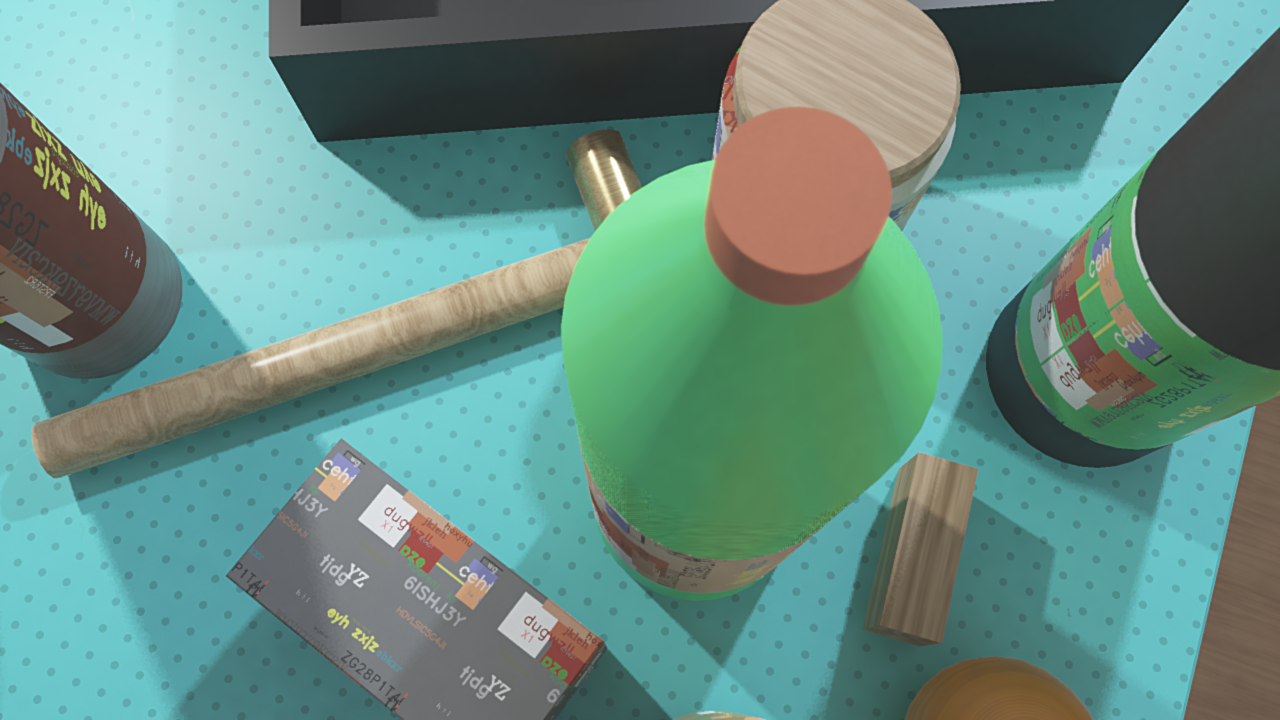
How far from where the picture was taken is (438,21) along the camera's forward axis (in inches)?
18.31

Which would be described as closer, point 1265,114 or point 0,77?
point 1265,114

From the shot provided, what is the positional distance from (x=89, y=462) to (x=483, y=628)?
19.5cm

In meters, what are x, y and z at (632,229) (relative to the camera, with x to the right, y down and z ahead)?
(-0.002, -0.028, 0.247)

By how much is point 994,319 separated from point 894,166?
14.9 centimetres

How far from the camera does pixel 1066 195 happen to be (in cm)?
52.8

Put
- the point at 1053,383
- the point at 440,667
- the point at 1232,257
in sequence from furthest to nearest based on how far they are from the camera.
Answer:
the point at 1053,383, the point at 440,667, the point at 1232,257

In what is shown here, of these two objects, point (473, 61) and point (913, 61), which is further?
point (473, 61)

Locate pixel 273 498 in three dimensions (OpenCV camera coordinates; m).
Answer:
(-0.155, 0.059, 0.486)

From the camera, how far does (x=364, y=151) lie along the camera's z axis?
531 mm

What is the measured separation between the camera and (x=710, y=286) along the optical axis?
210 millimetres

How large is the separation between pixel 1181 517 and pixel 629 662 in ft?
0.79

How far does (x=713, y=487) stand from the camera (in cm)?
24.6

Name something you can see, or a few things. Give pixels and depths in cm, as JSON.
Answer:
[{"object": "box", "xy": [412, 602], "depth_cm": 40.2}, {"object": "hammer", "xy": [340, 340], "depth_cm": 47.9}]

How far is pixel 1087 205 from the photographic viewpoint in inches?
20.74

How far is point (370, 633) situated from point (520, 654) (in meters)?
0.05

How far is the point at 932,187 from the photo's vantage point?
1.734 ft

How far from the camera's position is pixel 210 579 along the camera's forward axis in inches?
18.77
